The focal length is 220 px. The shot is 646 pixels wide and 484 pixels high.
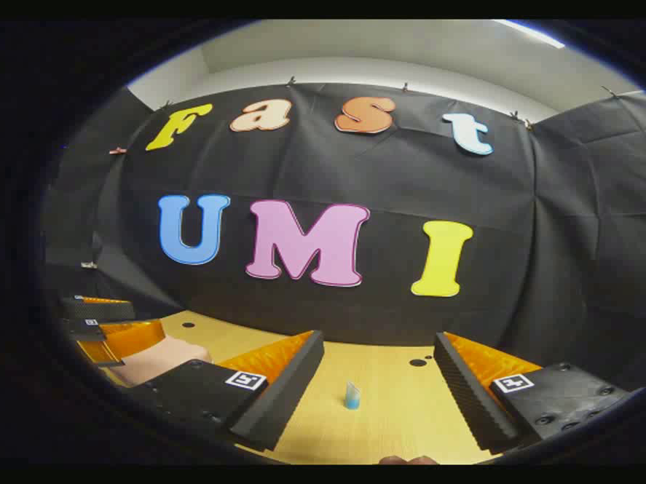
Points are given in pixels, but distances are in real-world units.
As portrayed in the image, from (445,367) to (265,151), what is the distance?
2.622ft

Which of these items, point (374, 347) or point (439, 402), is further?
point (374, 347)

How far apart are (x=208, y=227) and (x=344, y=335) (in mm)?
662

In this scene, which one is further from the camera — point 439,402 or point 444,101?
point 444,101

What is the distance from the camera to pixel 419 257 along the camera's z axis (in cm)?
62.7

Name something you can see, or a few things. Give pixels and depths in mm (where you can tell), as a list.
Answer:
- small blue tube (352, 396): 379 mm
- pink suitcase (155, 359)

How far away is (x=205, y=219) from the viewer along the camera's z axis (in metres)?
0.733

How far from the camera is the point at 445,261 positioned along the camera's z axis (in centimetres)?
61.2

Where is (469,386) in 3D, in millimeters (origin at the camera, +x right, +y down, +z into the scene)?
(57, 69, 56)

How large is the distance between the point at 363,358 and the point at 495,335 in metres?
0.547

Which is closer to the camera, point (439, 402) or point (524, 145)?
point (439, 402)

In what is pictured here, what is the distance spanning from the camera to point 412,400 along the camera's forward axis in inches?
14.96

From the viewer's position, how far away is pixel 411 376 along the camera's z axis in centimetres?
50.0

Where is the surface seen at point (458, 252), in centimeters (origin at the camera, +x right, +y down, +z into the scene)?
(42.3, 3.4, 60.3)

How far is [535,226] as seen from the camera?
20.88 inches

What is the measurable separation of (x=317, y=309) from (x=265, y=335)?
0.293 meters

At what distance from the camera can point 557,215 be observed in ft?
1.464

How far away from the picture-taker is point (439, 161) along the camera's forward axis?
59.9 centimetres
